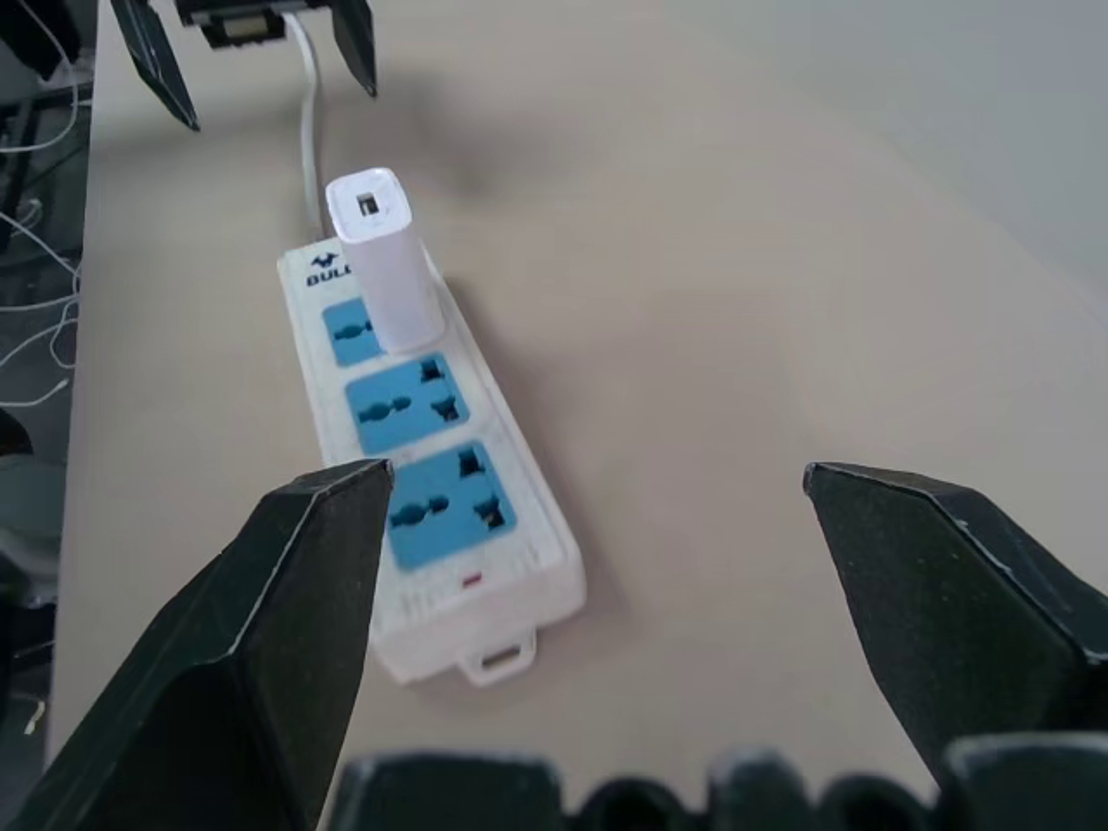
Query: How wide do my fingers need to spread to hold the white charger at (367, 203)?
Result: 2.4 cm
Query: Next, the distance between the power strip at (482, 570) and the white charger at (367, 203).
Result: 11.8 cm
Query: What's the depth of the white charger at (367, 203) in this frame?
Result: 21.2 cm
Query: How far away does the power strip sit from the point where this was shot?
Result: 18.1 cm
